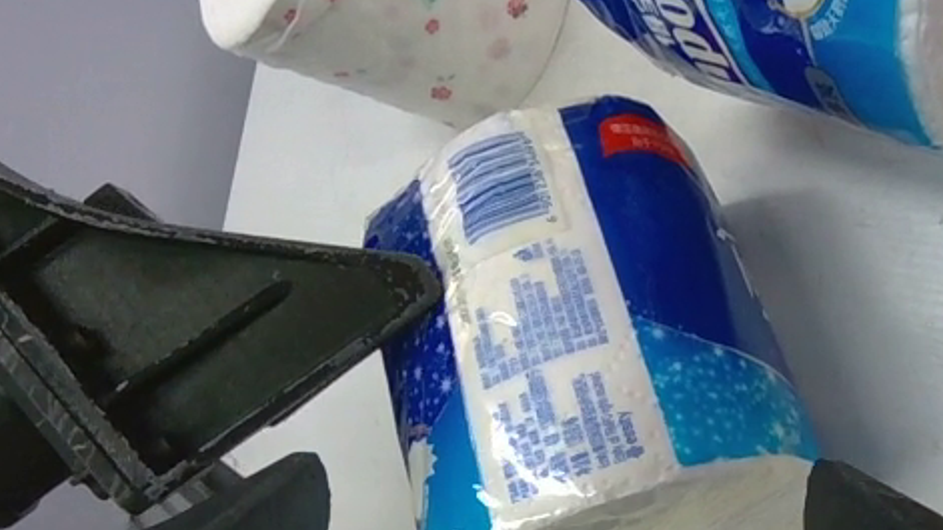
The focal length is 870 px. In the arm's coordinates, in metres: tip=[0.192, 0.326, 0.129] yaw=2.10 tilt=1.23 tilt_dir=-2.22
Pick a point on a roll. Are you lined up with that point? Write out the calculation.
Roll: pixel (609, 445)
Where the gripper would land if it went straight down: (903, 495)
Error right in the picture ≈ -0.019 m
Error up in the picture ≈ 0.009 m
Picture right, in the arm's axes = (cos(yaw), sin(yaw)) = (cos(2.10), sin(2.10)) = (-0.505, 0.863)
Picture up, in the arm's axes = (-sin(yaw), cos(yaw)) = (-0.863, -0.505)
Move = error right · picture right + error up · picture up = -0.019 · (-0.505, 0.863) + 0.009 · (-0.863, -0.505) = (0.002, -0.021) m
Target = tip + move = (0.192, 0.326) + (0.002, -0.021) = (0.194, 0.305) m
Length of the move = √(0.002² + (-0.021)²) = 0.021 m
Lined up (within 0.02 m)? 0.021 ≥ 0.02, so no
